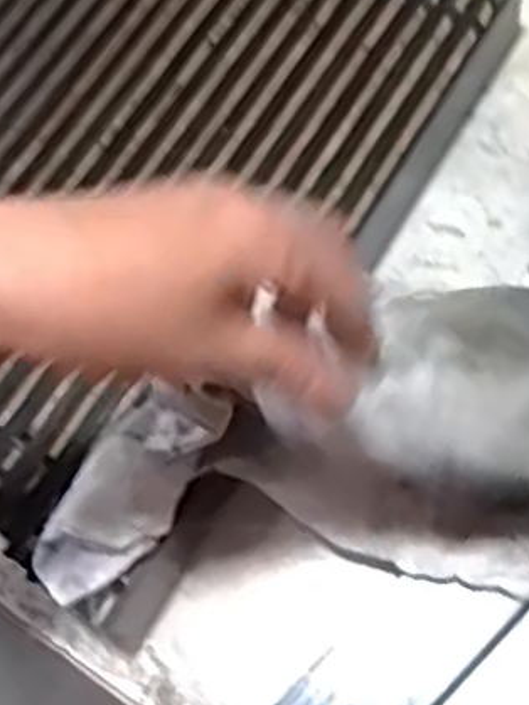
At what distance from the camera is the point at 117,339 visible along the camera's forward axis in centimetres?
27.8

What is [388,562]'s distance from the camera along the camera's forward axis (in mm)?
434

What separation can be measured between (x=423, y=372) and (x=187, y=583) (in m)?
0.19

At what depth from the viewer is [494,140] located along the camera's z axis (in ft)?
1.76

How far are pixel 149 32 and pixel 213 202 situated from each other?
0.921ft

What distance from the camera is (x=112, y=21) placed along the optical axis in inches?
21.50

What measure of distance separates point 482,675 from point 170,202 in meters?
0.27

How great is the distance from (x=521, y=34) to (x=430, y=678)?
0.37m

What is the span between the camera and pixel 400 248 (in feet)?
1.71

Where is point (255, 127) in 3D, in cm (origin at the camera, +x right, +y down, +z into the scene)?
(-0.4, -11.8, 50.7)

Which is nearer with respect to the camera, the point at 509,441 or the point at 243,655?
the point at 509,441

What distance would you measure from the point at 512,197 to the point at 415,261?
66mm

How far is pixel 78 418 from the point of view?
45.8cm

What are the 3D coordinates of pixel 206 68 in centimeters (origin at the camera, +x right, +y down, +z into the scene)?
(-3.0, -15.3, 52.4)

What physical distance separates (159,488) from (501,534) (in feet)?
0.51

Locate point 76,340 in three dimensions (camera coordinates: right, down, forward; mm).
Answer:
(-52, -3, 274)

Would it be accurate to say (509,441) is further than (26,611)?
No

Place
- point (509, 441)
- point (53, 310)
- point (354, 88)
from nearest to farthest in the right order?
point (53, 310)
point (509, 441)
point (354, 88)

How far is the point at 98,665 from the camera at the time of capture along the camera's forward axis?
465mm

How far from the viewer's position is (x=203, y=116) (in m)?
0.51

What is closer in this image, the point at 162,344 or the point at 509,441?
the point at 162,344

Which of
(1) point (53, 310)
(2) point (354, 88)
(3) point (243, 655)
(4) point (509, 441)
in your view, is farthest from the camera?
(2) point (354, 88)

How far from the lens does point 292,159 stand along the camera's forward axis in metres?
0.50
